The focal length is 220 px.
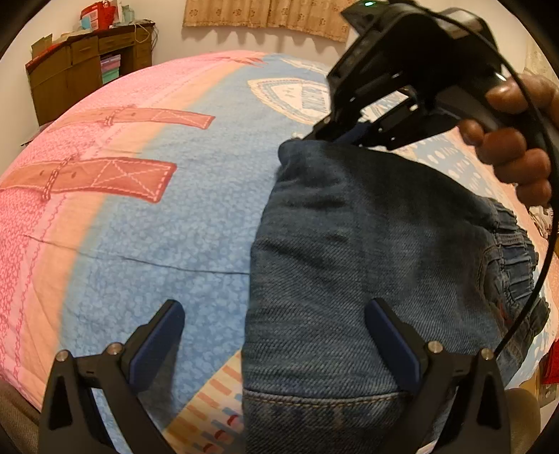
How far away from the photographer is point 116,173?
0.146 meters

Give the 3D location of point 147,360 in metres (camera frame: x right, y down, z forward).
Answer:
(-0.053, 0.052, 0.063)

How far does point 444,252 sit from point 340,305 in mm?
87

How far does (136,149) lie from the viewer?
0.559ft

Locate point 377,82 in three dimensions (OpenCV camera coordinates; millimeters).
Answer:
(57, -85, 98)

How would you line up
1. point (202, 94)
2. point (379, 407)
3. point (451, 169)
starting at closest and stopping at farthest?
point (379, 407)
point (202, 94)
point (451, 169)

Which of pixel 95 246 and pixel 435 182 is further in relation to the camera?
pixel 435 182

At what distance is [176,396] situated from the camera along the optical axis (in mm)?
77

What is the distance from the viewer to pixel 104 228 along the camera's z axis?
0.117m

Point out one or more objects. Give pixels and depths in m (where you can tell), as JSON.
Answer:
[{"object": "blue denim pants", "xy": [350, 267], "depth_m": 0.112}, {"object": "brown wooden cabinet", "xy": [83, 73]}, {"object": "bedcover", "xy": [154, 216], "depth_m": 0.134}, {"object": "curtain", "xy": [268, 13]}]

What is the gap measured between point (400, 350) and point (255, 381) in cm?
6.2

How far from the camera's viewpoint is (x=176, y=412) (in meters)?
0.071

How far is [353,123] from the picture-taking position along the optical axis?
13.7cm

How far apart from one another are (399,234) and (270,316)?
0.094 m

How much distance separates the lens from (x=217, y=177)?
0.172m

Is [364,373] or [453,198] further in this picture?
[453,198]

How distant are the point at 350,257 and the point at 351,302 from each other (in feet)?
0.082

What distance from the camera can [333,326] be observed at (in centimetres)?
9.3
